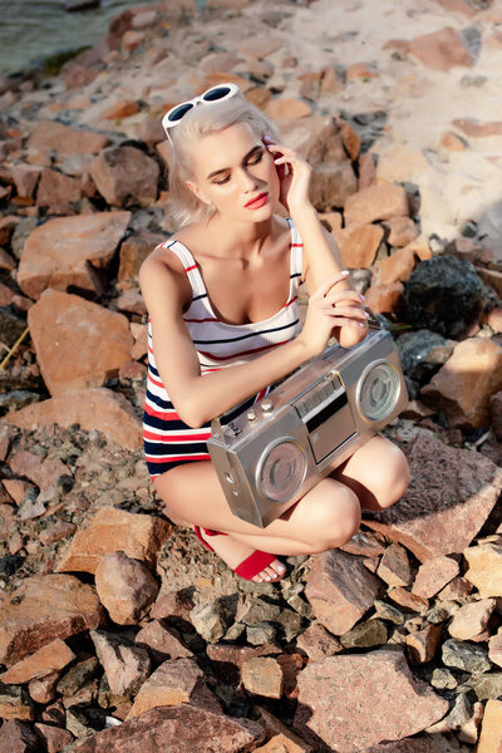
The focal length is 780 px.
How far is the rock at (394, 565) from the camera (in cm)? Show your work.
Edges: (394, 543), (394, 587)
Actual span: about 12.1 cm
Span in the image = 587 - 543 = 44 px
Distance = focal length * actual span / span in the image = 780 * 12.1 / 44 = 214.5 cm
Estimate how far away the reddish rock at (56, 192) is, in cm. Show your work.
Edges: (36, 193), (82, 193)
Actual span: about 23.6 cm
Span in the image = 82 - 36 = 46 px
Distance = focal length * actual span / span in the image = 780 * 23.6 / 46 = 400.2 cm
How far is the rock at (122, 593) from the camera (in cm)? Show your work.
Edges: (121, 552), (121, 626)
Actual span: about 20.2 cm
Span in the image = 626 - 552 = 74 px
Distance = focal length * actual span / span in the image = 780 * 20.2 / 74 = 212.9 cm
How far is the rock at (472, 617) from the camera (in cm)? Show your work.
Edges: (449, 635), (495, 600)
Actual span: about 14.4 cm
Span in the image = sqrt((495 - 449)^2 + (635 - 600)^2) = 58 px
Distance = focal length * actual span / span in the image = 780 * 14.4 / 58 = 193.7 cm
